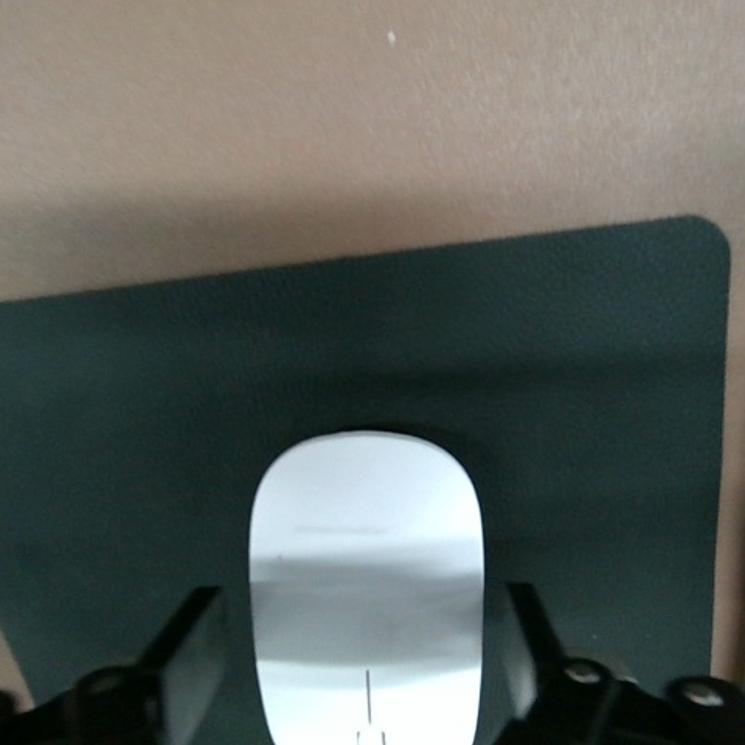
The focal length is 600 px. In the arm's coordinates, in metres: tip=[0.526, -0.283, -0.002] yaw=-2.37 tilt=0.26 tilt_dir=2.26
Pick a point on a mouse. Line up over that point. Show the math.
Mouse: at (365, 542)
Spot straight below the gripper: (366, 606)
Offset right in the image ~ 0.002 m
Offset up in the image ~ 0.028 m
Image right, in the arm's axes = (cos(yaw), sin(yaw)) = (cos(-2.37), sin(-2.37)) = (-0.717, -0.697)
Image up, in the arm's axes = (-sin(yaw), cos(yaw)) = (0.697, -0.717)
Move = offset right * image right + offset up * image up = 0.002 * (-0.717, -0.697) + 0.028 * (0.697, -0.717) = (0.018, -0.021) m
Target = tip + move = (0.526, -0.283) + (0.018, -0.021) = (0.544, -0.304) m
Length of the move = sqrt(0.018**2 + (-0.021)**2) = 0.028 m
Lined up before moving (within 0.02 m)? 0.028 >= 0.02, so no
